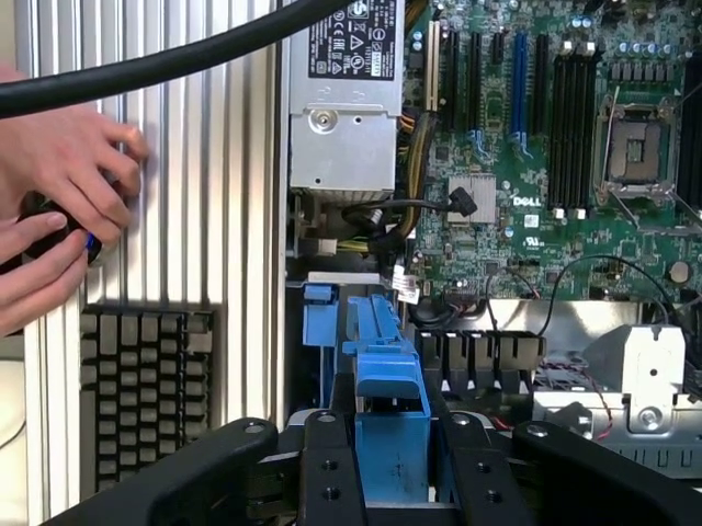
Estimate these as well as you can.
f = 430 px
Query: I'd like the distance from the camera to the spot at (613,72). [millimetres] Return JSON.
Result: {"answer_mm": 396}
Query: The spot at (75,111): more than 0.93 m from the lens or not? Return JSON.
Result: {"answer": false}
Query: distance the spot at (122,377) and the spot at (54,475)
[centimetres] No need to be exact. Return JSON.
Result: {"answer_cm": 15}
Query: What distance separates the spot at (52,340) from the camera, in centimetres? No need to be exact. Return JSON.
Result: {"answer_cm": 43}
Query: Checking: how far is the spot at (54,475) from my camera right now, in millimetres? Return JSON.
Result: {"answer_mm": 439}
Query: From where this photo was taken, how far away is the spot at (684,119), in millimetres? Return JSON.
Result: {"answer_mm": 404}
